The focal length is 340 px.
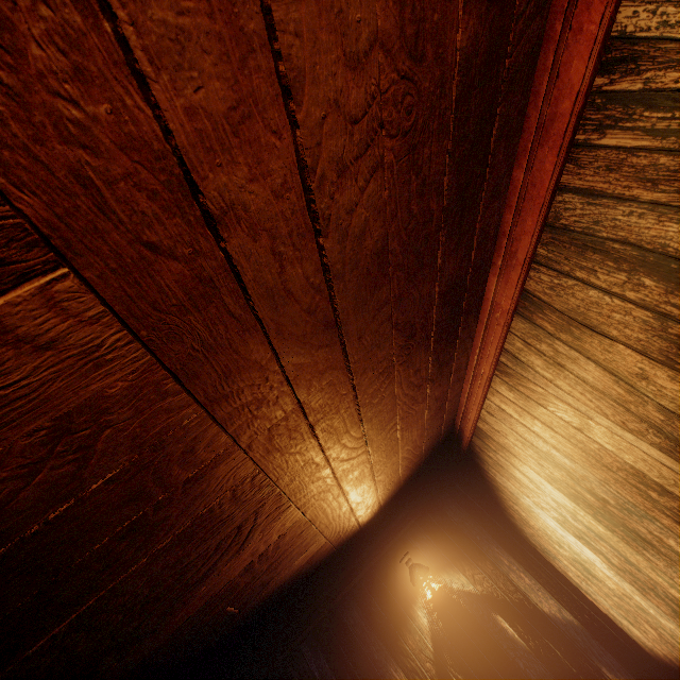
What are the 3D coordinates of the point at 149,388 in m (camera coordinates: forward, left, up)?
(1.05, 0.59, -0.15)

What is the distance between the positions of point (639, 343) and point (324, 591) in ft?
14.3

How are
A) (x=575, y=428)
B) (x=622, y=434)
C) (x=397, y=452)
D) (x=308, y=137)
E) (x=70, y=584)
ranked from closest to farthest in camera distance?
(x=308, y=137), (x=70, y=584), (x=622, y=434), (x=575, y=428), (x=397, y=452)

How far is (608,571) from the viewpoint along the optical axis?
3.29 meters

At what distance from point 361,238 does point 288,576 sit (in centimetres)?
303

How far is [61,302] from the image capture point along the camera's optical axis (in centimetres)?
78

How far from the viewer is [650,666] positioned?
11.6 ft

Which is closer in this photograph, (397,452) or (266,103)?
(266,103)

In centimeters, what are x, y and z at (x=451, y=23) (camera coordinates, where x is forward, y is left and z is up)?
(103, -34, 96)

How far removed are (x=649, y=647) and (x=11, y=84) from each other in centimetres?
594

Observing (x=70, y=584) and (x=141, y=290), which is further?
(x=70, y=584)

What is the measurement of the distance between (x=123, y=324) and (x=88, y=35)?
59 cm

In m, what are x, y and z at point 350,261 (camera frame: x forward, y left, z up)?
(1.31, -0.04, 0.30)

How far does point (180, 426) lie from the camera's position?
1.21 m

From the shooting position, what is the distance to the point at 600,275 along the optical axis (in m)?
1.76

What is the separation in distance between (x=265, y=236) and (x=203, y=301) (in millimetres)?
266

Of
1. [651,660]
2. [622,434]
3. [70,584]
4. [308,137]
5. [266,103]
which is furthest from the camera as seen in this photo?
[651,660]

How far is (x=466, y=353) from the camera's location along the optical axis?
2793 mm

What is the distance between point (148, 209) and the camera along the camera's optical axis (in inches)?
31.0

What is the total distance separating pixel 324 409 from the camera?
1.81m

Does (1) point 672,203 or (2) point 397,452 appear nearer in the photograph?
(1) point 672,203

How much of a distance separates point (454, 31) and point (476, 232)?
3.05ft

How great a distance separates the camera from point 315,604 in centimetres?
421
